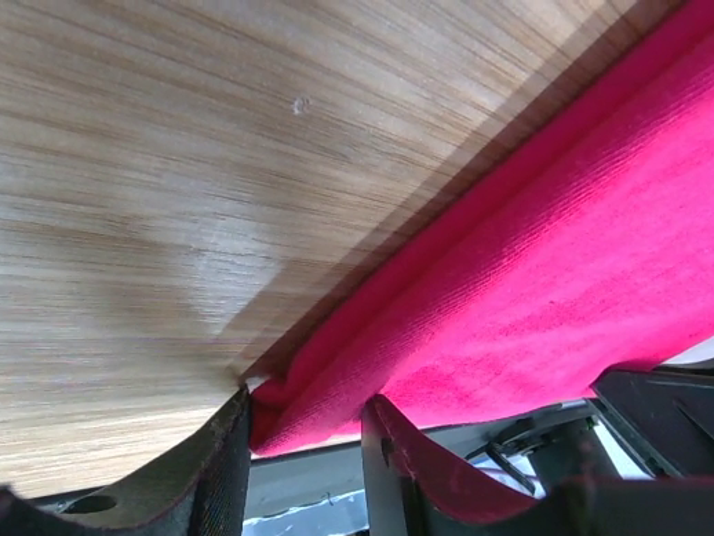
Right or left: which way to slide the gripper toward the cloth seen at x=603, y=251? Right.
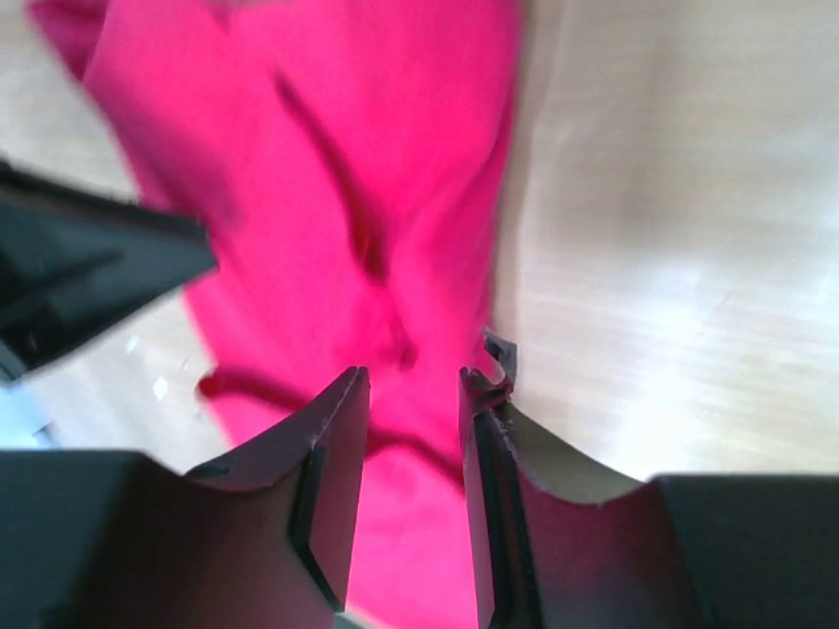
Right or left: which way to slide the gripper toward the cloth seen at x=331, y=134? Left.
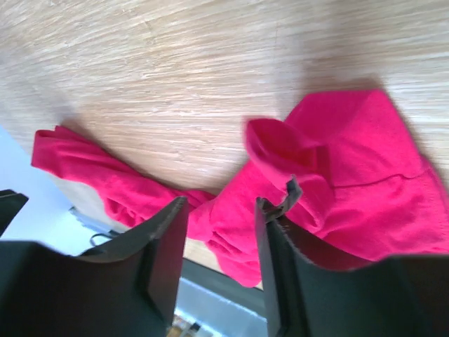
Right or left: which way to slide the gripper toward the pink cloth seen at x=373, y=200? Right.
